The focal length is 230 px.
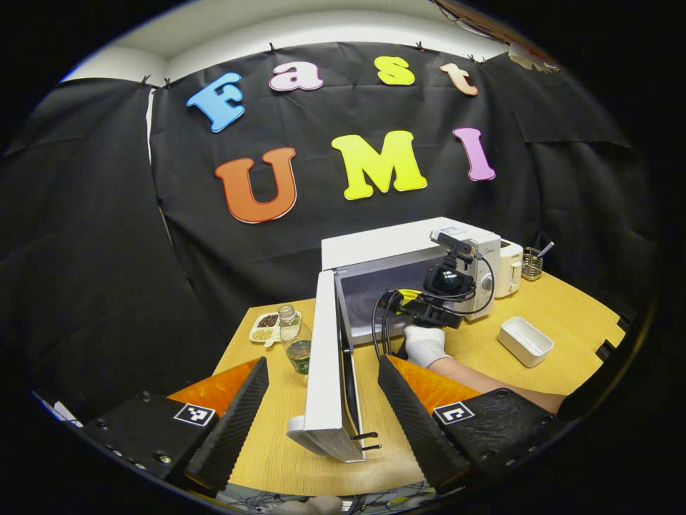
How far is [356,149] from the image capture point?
79.3cm

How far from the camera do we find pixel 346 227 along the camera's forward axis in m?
0.860

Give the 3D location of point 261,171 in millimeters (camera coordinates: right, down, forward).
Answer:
(-293, -362, 747)

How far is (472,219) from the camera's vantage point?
90.5cm

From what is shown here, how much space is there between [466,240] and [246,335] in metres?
0.666

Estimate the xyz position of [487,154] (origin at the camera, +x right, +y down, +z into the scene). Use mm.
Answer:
(688, -542, 808)

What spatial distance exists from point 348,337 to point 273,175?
2.187 feet

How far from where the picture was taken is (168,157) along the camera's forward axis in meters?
0.617

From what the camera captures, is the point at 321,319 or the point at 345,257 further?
the point at 345,257

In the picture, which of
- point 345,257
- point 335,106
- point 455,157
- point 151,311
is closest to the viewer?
point 345,257

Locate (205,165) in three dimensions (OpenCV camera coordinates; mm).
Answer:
(-510, -399, 681)

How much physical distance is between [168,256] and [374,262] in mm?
741

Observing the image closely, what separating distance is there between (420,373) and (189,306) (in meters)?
0.901

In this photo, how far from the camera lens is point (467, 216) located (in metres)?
0.901

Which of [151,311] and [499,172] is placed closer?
[151,311]

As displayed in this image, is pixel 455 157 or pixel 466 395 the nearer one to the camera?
pixel 466 395

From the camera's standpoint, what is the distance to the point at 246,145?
708mm

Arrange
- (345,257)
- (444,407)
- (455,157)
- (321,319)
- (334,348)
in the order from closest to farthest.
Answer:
(444,407)
(334,348)
(321,319)
(345,257)
(455,157)

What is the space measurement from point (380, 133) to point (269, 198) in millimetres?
533

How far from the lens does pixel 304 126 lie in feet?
2.407

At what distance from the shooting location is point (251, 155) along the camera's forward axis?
2.372 feet

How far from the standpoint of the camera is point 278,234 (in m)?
0.810

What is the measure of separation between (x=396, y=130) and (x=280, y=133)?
0.467 m
